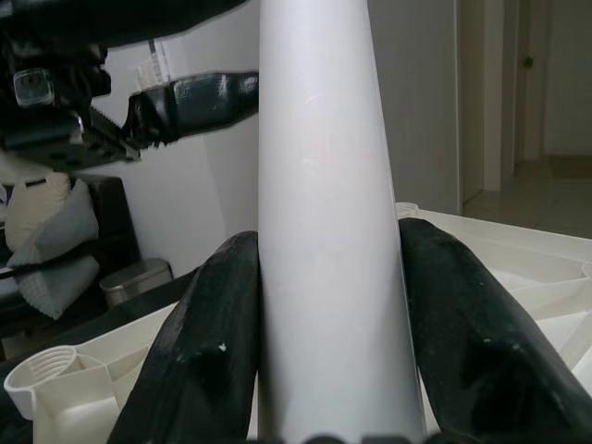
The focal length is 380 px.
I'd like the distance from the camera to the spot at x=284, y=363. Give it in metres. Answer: 0.073
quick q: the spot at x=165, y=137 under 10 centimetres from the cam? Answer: No.
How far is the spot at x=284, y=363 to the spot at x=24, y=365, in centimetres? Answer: 42.8
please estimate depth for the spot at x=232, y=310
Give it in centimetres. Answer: 6.4
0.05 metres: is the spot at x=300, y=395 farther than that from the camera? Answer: Yes.
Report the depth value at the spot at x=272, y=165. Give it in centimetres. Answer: 8.7
